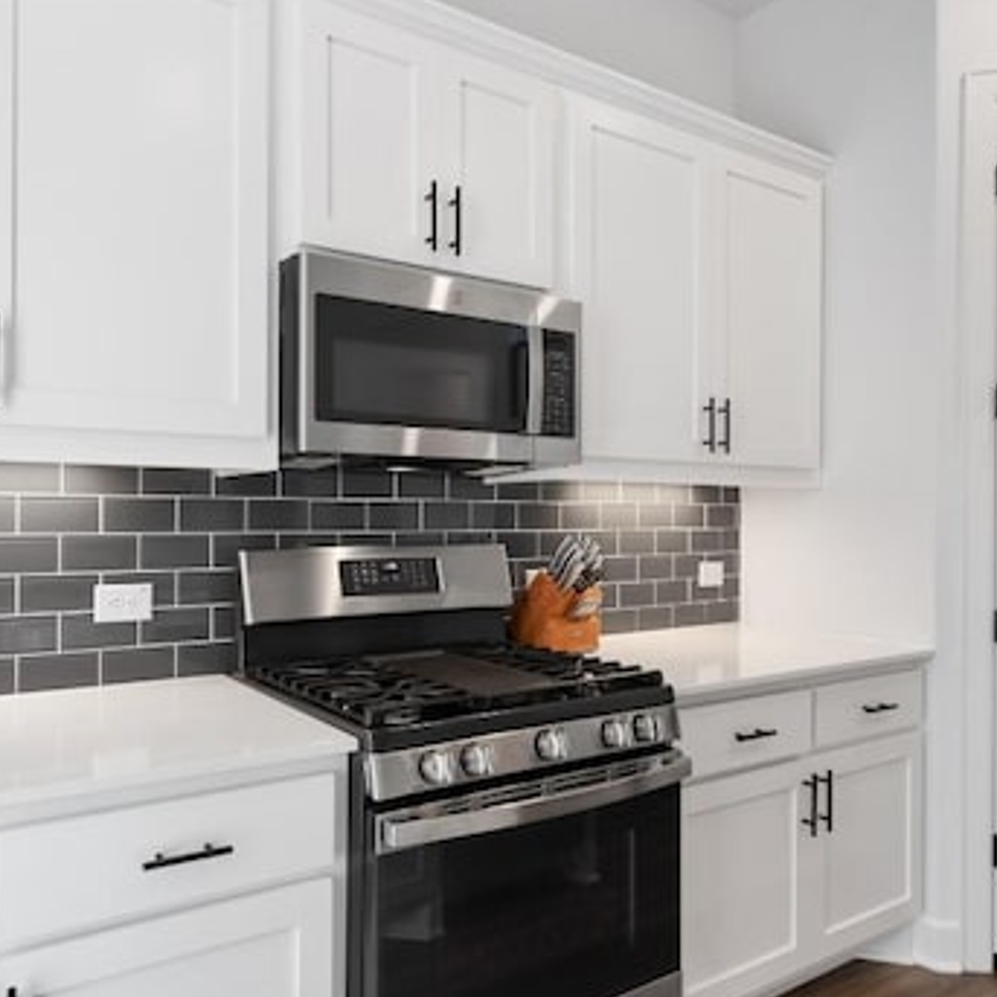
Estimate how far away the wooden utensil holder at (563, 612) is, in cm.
265.6
